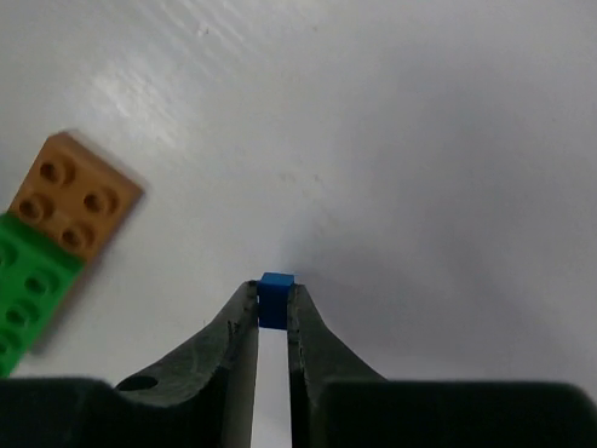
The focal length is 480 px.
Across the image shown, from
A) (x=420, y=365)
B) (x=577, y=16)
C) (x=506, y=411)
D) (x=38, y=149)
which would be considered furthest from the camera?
(x=420, y=365)

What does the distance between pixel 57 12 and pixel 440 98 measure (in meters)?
0.112

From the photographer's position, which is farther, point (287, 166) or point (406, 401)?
point (287, 166)

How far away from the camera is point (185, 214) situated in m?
0.156

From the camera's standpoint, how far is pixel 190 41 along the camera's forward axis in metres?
0.136

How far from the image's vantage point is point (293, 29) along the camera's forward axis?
0.437ft

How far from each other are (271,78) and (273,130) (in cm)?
1.5

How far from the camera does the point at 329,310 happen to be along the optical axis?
0.166 metres

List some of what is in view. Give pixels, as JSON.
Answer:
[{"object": "tiny blue lego", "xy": [275, 292]}]

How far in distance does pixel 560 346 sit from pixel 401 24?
0.122 meters

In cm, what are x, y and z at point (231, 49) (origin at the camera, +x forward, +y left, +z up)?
(13.6, 1.9, 5.0)

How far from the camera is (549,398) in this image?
0.034 meters

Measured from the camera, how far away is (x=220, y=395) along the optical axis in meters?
0.065

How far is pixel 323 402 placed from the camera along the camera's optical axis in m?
0.033

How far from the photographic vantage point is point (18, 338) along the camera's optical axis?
0.514 ft

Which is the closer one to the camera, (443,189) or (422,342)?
(443,189)

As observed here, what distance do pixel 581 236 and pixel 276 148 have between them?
0.100 m

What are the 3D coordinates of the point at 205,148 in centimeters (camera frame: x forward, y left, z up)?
(14.7, 2.9, 2.3)
